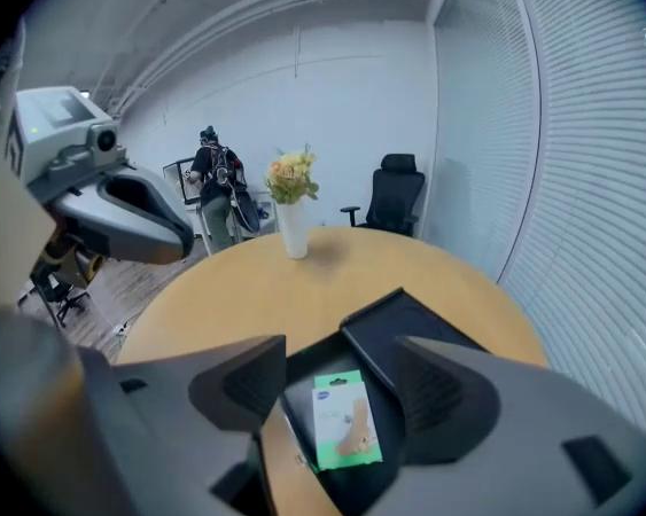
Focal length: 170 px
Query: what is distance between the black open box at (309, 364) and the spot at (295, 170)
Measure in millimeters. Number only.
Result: 386
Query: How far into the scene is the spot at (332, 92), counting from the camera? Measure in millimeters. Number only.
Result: 1308
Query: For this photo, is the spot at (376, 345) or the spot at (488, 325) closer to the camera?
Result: spot at (376, 345)
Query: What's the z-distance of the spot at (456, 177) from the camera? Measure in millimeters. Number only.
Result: 861
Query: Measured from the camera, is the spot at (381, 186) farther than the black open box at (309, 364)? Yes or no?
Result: Yes.
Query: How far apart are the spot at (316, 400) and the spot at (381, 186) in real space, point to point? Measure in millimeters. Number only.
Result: 1757
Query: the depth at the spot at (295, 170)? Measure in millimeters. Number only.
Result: 370
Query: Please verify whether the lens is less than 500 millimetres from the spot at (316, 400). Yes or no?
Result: Yes.
